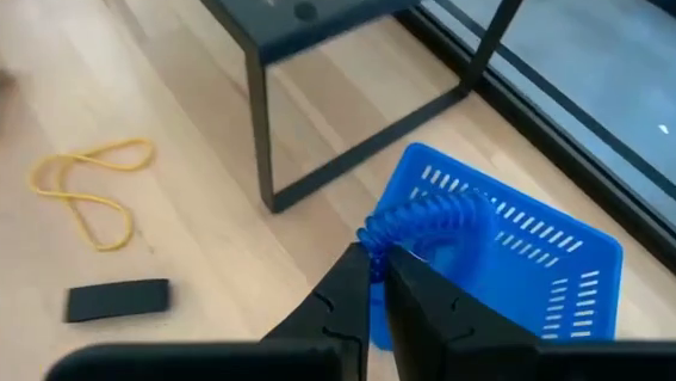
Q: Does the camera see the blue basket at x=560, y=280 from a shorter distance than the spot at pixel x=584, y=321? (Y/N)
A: N
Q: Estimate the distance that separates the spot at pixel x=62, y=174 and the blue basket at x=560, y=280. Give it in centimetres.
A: about 36.5 centimetres
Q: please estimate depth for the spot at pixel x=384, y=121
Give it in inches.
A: about 13.5 inches
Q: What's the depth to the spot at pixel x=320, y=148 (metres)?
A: about 0.319 metres
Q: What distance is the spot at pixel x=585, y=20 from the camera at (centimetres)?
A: about 192.9 centimetres
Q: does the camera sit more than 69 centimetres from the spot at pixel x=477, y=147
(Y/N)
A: N
